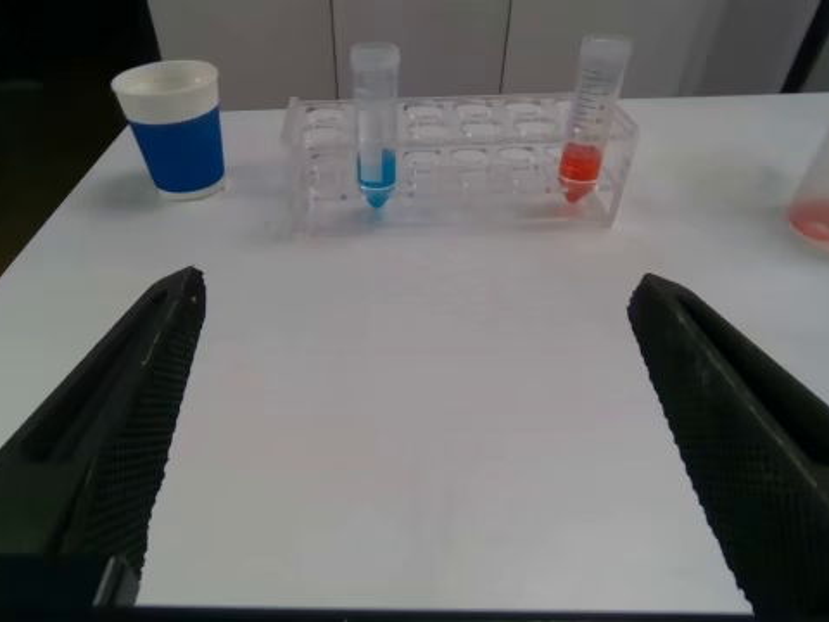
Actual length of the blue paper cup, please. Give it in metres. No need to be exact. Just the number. 0.11
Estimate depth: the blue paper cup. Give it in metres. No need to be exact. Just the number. 0.44
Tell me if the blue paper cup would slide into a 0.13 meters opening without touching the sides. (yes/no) yes
